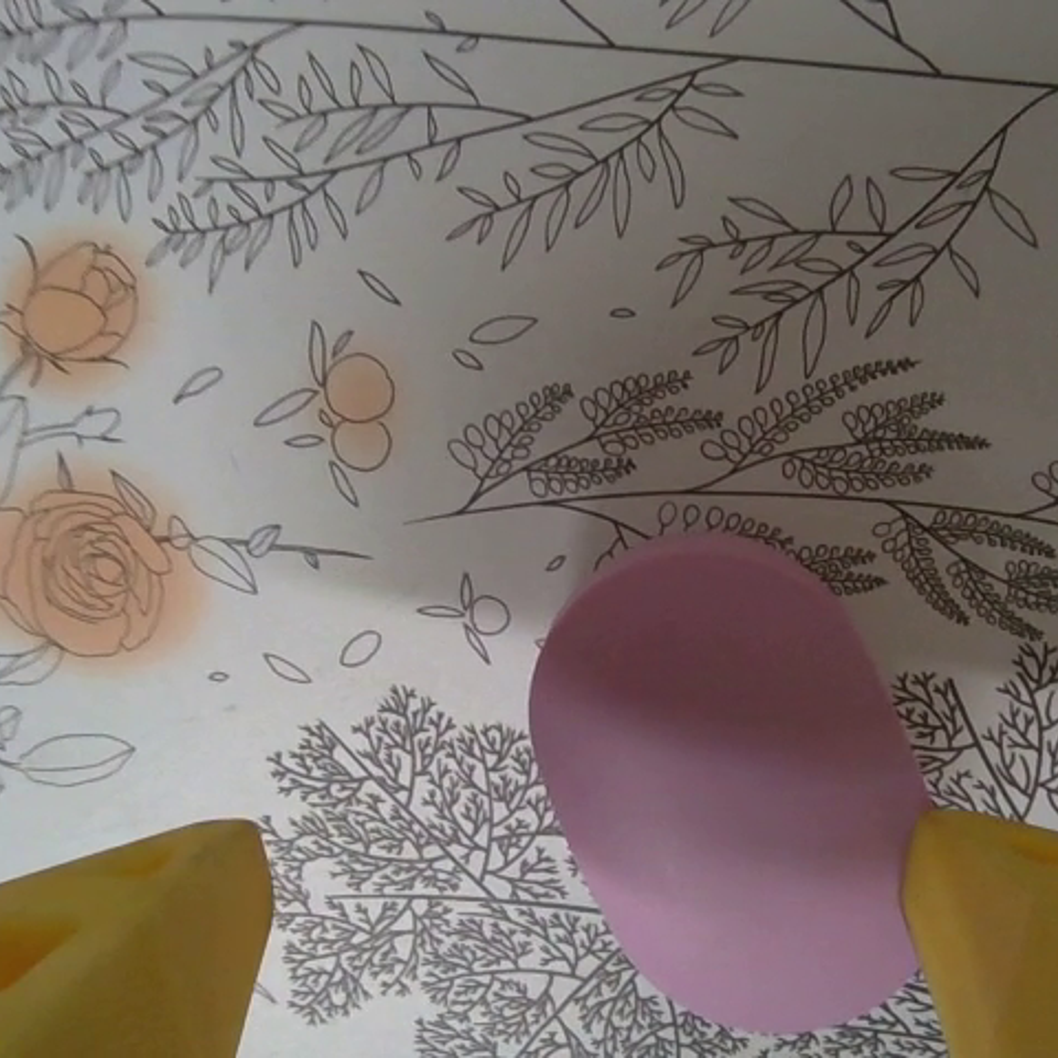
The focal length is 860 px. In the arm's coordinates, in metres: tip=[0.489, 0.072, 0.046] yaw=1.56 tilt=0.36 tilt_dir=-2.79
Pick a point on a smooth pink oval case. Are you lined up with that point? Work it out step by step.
Smooth pink oval case: pixel (737, 772)
Going straight down, the gripper lands at: (593, 835)
Offset right in the image ≈ 0.016 m
Offset up in the image ≈ 0.009 m
Image right, in the arm's axes = (cos(yaw), sin(yaw)) = (cos(1.56), sin(1.56)) = (0.011, 1.000)
Image up, in the arm's axes = (-sin(yaw), cos(yaw)) = (-1.000, 0.011)
Move = offset right × image right + offset up × image up = 0.016 × (0.011, 1.000) + 0.009 × (-1.000, 0.011) = (-0.009, 0.016) m
Goal = tip + move = (0.489, 0.072) + (-0.009, 0.016) = (0.480, 0.088) m
Distance to move = √((-0.009)² + 0.016²) = 0.018 m
Lined up (within 0.02 m)? 0.018 < 0.02, so yes
